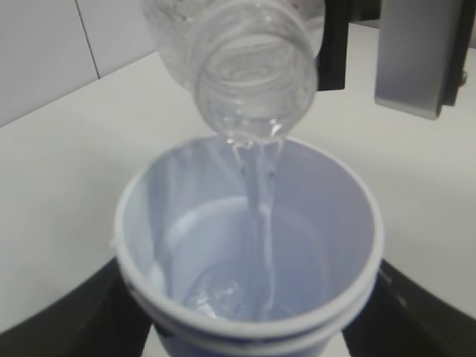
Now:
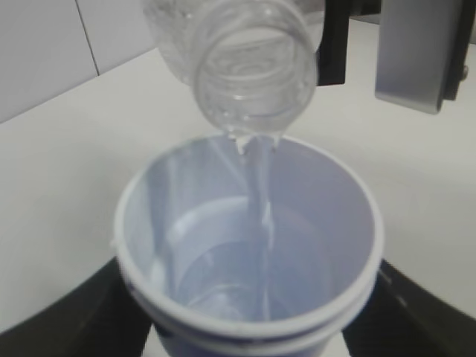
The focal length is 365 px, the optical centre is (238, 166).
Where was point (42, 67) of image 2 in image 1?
[43, 69]
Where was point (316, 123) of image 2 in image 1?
[316, 127]
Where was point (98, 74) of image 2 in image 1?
[99, 78]
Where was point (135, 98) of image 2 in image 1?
[135, 101]
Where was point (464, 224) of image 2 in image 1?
[464, 228]
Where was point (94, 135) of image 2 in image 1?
[93, 137]
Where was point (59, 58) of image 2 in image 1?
[59, 60]
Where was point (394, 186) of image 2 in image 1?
[394, 189]
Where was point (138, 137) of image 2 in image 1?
[138, 140]
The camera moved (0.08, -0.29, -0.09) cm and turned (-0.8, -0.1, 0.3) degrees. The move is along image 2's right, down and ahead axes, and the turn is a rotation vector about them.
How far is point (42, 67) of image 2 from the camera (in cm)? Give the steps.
Same point in image 1: (43, 69)
Lens distortion: small
With the camera's turn undone = (43, 69) rotated by (0.8, 0.1, -0.3) degrees = (43, 65)
Shift in y = 65 - 67 = -2 px, too small to triangulate
Estimated depth: about 44.4 cm
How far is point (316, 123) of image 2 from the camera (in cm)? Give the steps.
Same point in image 1: (316, 127)
Lens distortion: small
With the camera's turn undone = (316, 127) rotated by (0.8, 0.1, -0.3) degrees = (317, 121)
Shift in y = 121 - 123 = -2 px, too small to triangulate
Estimated depth: about 42.2 cm
